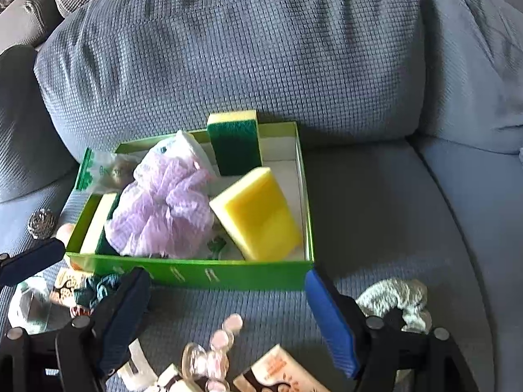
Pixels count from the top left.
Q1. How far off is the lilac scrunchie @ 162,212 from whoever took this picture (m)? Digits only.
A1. 0.248

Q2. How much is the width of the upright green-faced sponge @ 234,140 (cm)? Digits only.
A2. 6.2

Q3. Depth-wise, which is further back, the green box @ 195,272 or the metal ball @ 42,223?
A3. metal ball

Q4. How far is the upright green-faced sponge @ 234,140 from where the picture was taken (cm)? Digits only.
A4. 31.9

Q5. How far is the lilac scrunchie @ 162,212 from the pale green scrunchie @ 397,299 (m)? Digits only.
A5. 0.247

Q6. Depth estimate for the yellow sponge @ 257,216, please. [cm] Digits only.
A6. 23.4

